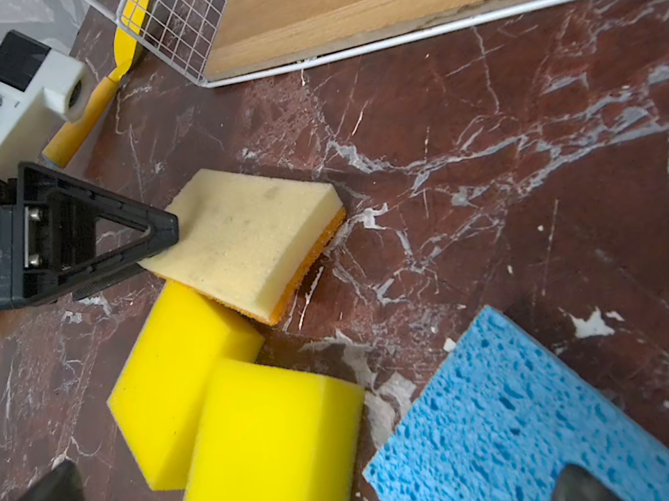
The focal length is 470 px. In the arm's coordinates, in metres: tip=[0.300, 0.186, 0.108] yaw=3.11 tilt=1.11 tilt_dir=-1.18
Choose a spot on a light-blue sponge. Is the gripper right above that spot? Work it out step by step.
Light-blue sponge: pixel (507, 419)
Going straight down, the gripper lands at: (473, 481)
Offset right in the picture ≈ 0.014 m
Offset up in the picture ≈ 0.016 m
Picture right, in the arm's axes = (cos(yaw), sin(yaw)) = (cos(3.11), sin(3.11)) = (-1.000, 0.032)
Picture up, in the arm's axes = (-sin(yaw), cos(yaw)) = (-0.032, -1.000)
Move = offset right · picture right + offset up · picture up = 0.014 · (-1.000, 0.032) + 0.016 · (-0.032, -1.000) = (-0.015, -0.016) m
Target = tip + move = (0.300, 0.186) + (-0.015, -0.016) = (0.285, 0.170) m
Length of the move = √((-0.015)² + (-0.016)²) = 0.022 m
Lined up (within 0.02 m)? 0.022 ≥ 0.02, so no
